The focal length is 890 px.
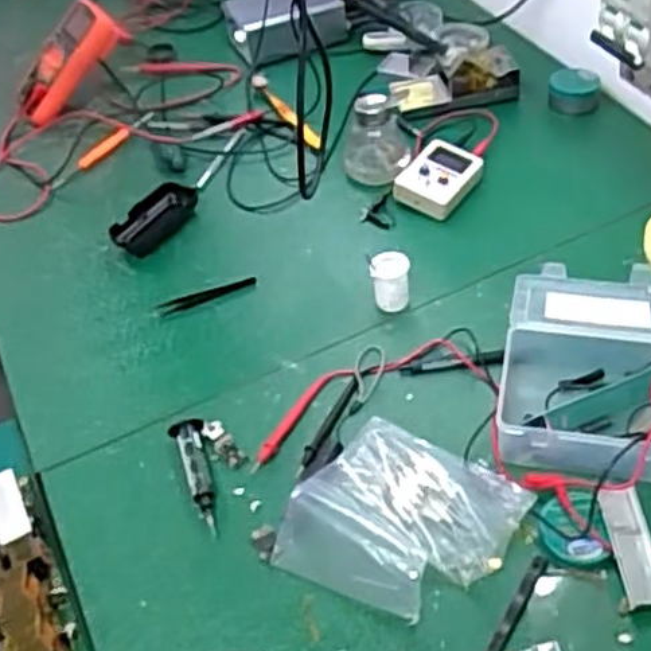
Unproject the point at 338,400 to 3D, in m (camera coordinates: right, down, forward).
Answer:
(0.012, 0.069, 0.833)

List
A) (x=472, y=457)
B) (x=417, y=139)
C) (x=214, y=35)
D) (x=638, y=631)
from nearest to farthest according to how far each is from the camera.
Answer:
1. (x=638, y=631)
2. (x=472, y=457)
3. (x=417, y=139)
4. (x=214, y=35)

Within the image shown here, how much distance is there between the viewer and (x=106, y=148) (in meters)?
1.126

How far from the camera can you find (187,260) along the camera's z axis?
3.265 ft

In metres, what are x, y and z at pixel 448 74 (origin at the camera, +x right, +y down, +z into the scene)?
(0.157, -0.321, 1.109)

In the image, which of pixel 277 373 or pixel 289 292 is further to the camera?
pixel 289 292

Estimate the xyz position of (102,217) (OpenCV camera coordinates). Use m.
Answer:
(-0.254, -0.125, 1.033)

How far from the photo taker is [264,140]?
44.36 inches

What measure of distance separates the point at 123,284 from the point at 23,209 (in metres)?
0.199

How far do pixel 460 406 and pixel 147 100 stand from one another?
643mm

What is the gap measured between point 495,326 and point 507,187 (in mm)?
232

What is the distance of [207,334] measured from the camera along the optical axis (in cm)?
92.5

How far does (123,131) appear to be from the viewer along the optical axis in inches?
44.58

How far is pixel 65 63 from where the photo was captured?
3.743 feet

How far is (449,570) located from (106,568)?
0.928ft

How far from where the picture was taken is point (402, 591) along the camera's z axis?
688mm

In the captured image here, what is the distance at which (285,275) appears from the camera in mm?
966

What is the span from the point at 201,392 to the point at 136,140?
40.6 cm

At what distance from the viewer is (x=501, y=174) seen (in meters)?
1.040

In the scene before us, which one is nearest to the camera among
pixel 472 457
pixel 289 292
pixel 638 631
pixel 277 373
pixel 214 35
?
pixel 638 631

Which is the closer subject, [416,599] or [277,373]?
[416,599]

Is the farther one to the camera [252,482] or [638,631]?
[252,482]

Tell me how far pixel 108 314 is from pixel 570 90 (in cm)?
63.0
